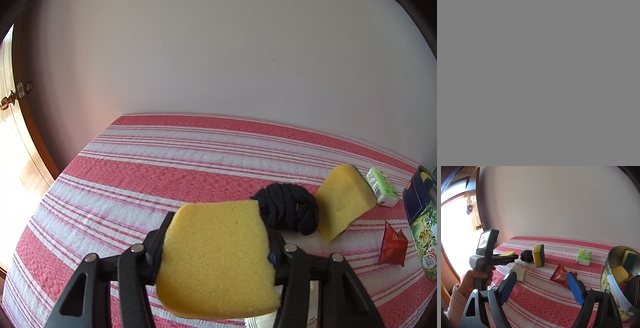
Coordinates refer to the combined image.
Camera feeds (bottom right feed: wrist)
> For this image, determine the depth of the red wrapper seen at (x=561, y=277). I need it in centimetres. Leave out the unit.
18.2
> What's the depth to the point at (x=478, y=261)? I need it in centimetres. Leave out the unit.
13.8
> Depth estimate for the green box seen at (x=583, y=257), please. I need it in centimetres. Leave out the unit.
22.5
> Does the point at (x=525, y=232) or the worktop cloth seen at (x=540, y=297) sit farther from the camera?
point at (x=525, y=232)
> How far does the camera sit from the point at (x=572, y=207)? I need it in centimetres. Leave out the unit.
33.2
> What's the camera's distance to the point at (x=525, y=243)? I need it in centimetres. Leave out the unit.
46.5
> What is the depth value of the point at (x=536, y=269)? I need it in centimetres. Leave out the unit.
25.3
